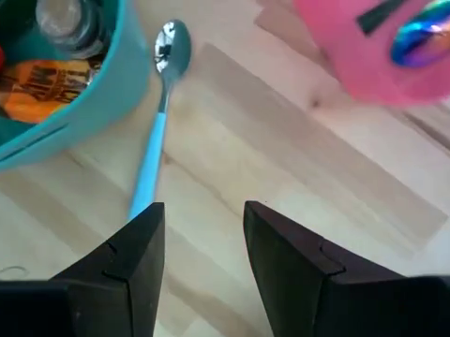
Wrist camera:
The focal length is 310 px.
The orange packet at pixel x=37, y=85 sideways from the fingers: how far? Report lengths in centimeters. From here, 11.8 centimeters to the left.
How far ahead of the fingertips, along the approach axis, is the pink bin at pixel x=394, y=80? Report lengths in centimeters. Roughly 8.9 centimeters.
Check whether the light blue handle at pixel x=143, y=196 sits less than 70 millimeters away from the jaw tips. no
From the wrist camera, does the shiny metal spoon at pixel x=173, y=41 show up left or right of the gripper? That's left.
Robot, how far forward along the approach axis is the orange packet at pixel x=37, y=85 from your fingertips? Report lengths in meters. 0.137 meters.
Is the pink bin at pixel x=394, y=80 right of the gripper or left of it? It's right for the pink bin at pixel x=394, y=80.
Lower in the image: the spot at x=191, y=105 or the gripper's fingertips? In the image, the gripper's fingertips appear lower than the spot at x=191, y=105.
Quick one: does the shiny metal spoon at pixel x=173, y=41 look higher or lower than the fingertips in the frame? In the frame, the shiny metal spoon at pixel x=173, y=41 appears higher than the fingertips.
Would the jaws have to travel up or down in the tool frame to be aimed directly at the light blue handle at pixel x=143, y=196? Move the gripper down.
